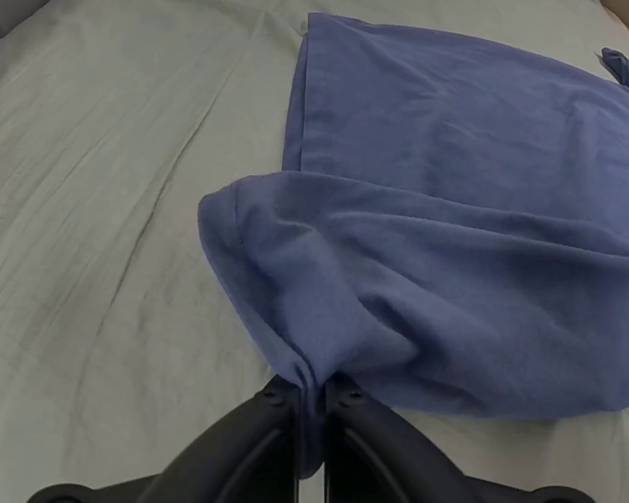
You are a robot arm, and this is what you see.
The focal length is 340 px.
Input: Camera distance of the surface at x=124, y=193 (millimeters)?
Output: Roughly 198 millimeters.
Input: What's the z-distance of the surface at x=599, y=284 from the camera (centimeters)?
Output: It's 15.7 centimeters away.
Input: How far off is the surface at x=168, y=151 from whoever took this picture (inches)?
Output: Roughly 8.4 inches from the viewpoint.
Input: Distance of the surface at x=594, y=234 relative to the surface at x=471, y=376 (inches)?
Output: Straight line: 5.3 inches.
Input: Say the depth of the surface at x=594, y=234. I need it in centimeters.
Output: Approximately 17.4 centimeters.
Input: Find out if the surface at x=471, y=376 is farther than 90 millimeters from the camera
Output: Yes
